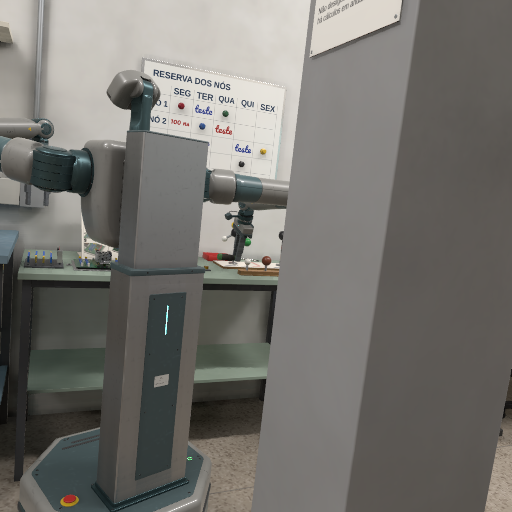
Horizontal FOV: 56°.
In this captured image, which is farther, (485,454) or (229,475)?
(229,475)

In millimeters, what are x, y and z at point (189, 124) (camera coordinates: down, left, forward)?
(-638, 322, 2346)

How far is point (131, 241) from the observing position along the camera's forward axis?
1.275 metres

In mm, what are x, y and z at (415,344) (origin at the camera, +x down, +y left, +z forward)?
(129, -232, 704)

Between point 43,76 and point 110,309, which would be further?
point 43,76

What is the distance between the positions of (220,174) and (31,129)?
2.178 ft

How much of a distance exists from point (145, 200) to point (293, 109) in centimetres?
152.7

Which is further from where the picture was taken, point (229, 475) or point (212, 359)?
point (212, 359)

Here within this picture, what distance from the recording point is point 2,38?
194.4 centimetres

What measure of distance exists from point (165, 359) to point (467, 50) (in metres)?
1.058

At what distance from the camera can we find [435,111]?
64.7 cm

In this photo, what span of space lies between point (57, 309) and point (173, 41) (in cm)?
136.7

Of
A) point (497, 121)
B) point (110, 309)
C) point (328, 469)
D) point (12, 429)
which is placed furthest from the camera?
point (12, 429)

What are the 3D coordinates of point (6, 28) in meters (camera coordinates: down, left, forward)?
(-0.842, 0.923, 1.791)

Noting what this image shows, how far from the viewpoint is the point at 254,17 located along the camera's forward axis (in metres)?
2.394

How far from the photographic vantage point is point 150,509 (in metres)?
1.354

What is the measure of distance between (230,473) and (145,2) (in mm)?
2095

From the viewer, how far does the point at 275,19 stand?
2437 mm

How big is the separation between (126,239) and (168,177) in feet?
0.657

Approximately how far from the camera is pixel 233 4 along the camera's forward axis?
7.688ft

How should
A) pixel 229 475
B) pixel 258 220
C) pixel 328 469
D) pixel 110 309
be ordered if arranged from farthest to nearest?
pixel 258 220
pixel 229 475
pixel 110 309
pixel 328 469

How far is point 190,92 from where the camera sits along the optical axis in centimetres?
232.2

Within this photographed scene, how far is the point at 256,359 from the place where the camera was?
2391 mm
